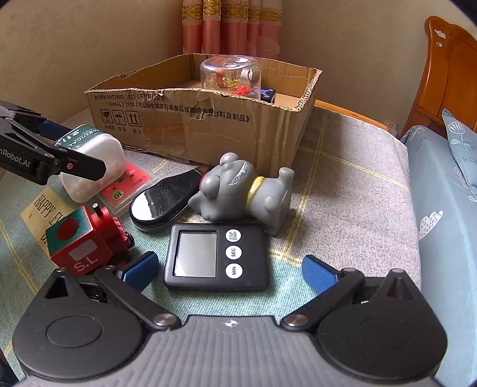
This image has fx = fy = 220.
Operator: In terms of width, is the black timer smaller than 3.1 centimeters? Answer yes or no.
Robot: no
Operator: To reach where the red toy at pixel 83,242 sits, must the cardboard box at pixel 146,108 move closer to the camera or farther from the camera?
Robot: closer
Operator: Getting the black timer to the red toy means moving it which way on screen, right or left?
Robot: left
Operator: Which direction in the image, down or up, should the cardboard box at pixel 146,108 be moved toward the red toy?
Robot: down
